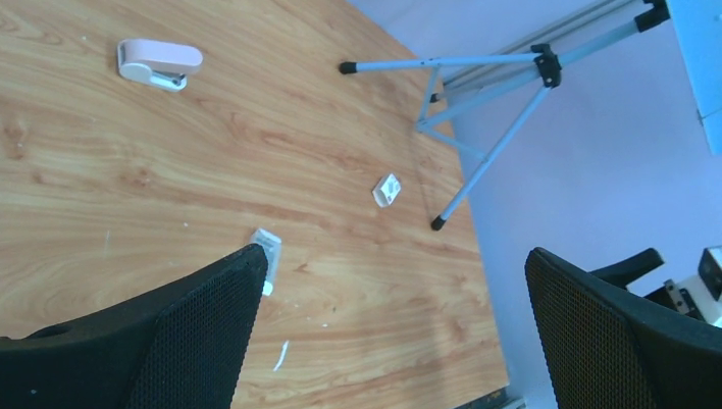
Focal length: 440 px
- I want to know how far the point at (311, 210) is from the camera. Give it in inches. Just the number.
= 21.9
- what depth is the point at (101, 51) at
Give it in inches. Just the number.
= 16.0
- What's the z-distance of the point at (320, 395) from the camera? Give it in inches. Just the number.
= 18.8
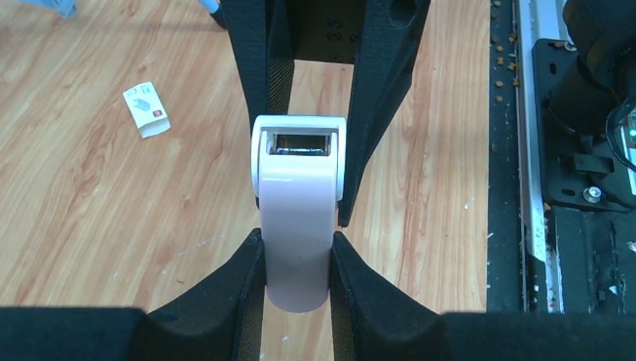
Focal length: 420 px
- I want to know how far the point at (573, 265) is from the camera. Give it in inches. Just the number.
= 13.5
- what depth is the point at (338, 302) at
Give it in inches. Just the number.
= 4.1
- What's the z-distance of the point at (318, 225) from the camera? Give it in inches. Just the number.
= 4.9
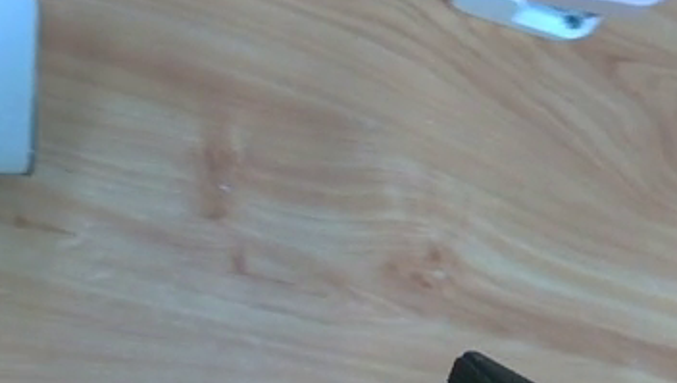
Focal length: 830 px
- I want to know how far the point at (79, 305) is from the camera. Give it in inches. Just the number.
= 10.4
- what depth is the point at (499, 320) at
Give it in inches. Just the number.
= 13.3
- What's the z-distance of the point at (652, 301) from the camera? Give it in inches. Just the number.
= 14.6
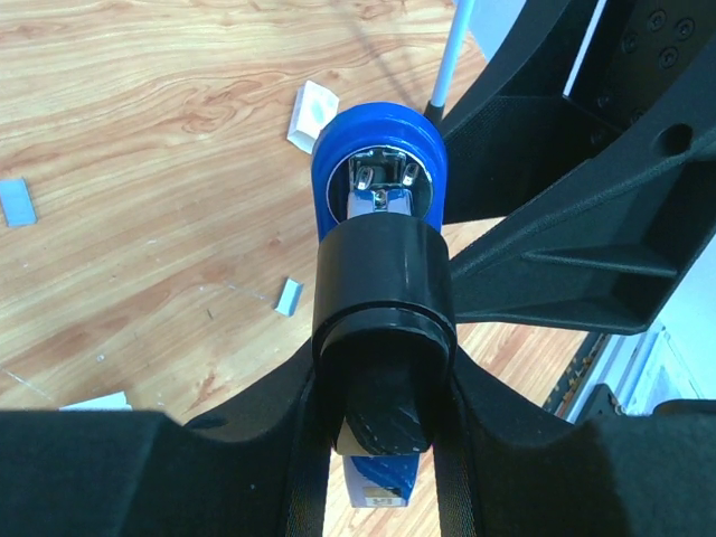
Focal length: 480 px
- I want to know how far the point at (188, 99) is from the camera. Give it in inches. Just the number.
= 13.7
- what depth is the point at (600, 224) at
Give it in inches. Just the number.
= 5.3
- What's the z-distance of the point at (16, 348) from the camera? Give it in inches. Just the number.
= 9.8
